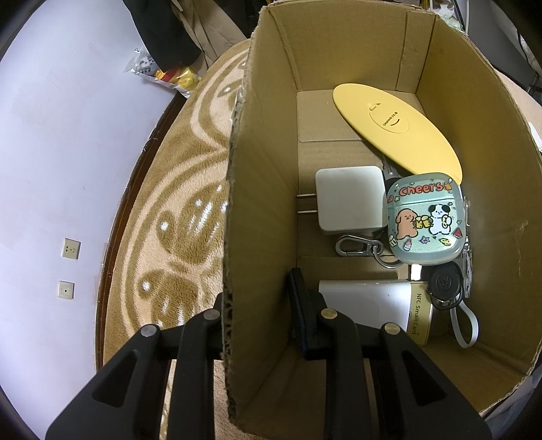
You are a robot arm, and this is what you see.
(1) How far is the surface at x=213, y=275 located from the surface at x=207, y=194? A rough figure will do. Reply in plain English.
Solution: The straight-line distance between the surface at x=213, y=275 and the surface at x=207, y=194 is 0.08 m.
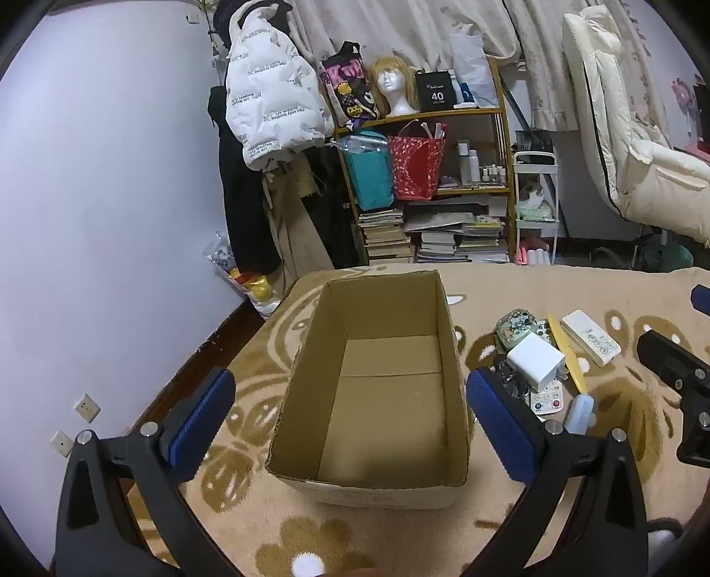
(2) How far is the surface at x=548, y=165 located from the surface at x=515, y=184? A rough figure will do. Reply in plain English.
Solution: The straight-line distance between the surface at x=548, y=165 and the surface at x=515, y=184 is 0.17 m.
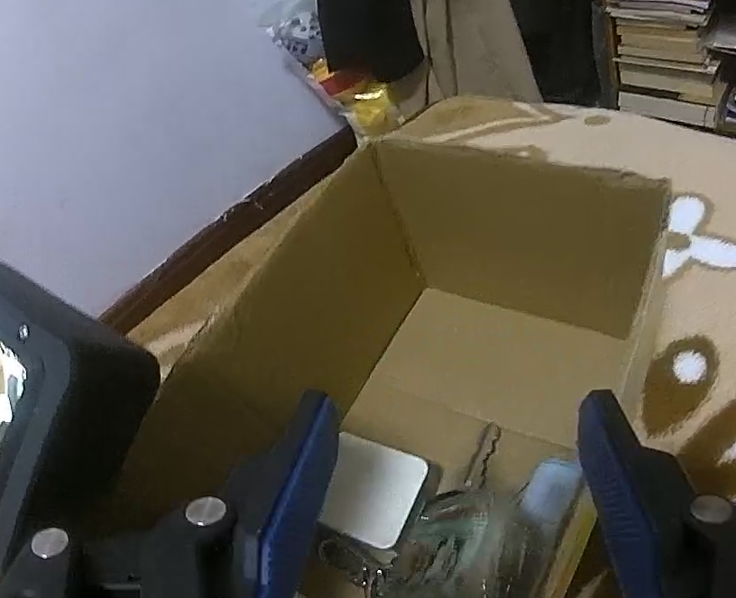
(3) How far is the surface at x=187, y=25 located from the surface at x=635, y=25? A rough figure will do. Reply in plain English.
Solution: The straight-line distance between the surface at x=187, y=25 and the surface at x=635, y=25 is 0.87 m.
